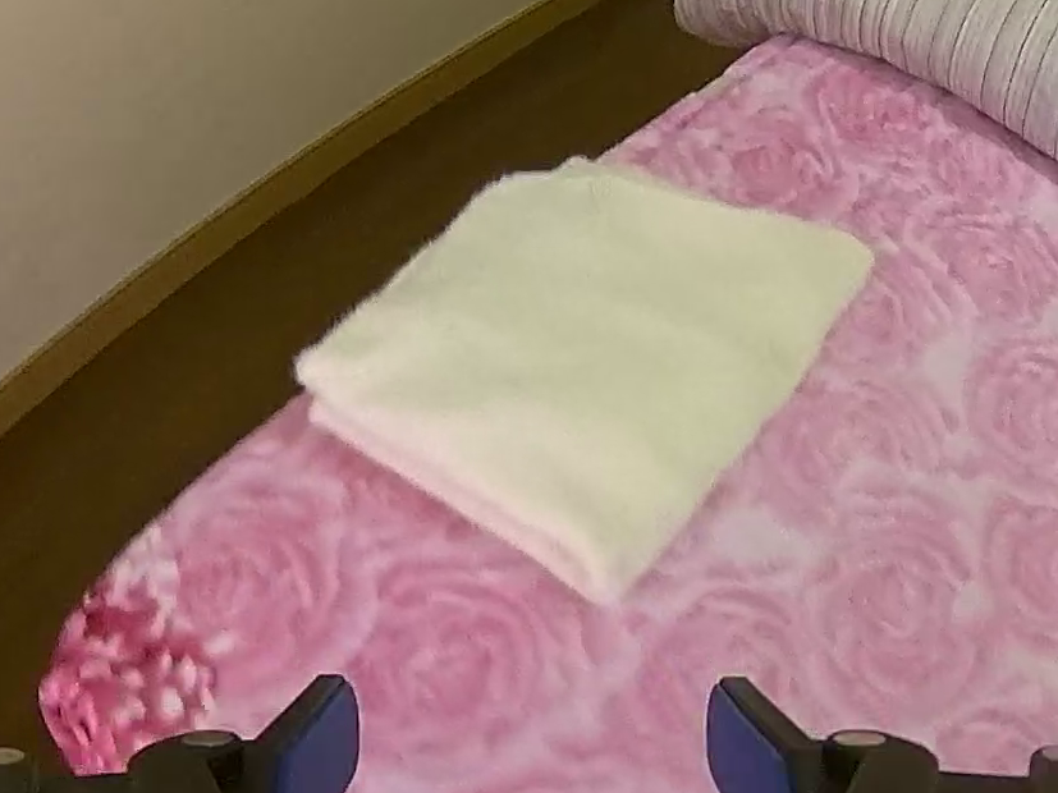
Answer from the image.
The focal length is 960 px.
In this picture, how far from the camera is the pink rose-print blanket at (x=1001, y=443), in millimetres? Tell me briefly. The z-distance from the camera to the pink rose-print blanket at (x=1001, y=443) is 558 millimetres.
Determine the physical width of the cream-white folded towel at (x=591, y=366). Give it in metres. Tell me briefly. The physical width of the cream-white folded towel at (x=591, y=366) comes out to 0.23 metres.
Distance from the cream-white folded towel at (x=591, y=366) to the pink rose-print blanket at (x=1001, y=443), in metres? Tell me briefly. Straight-line distance, the pink rose-print blanket at (x=1001, y=443) to the cream-white folded towel at (x=591, y=366): 0.27 metres.
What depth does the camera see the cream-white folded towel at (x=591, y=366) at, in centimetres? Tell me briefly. The cream-white folded towel at (x=591, y=366) lies at roughly 53 centimetres from the camera.
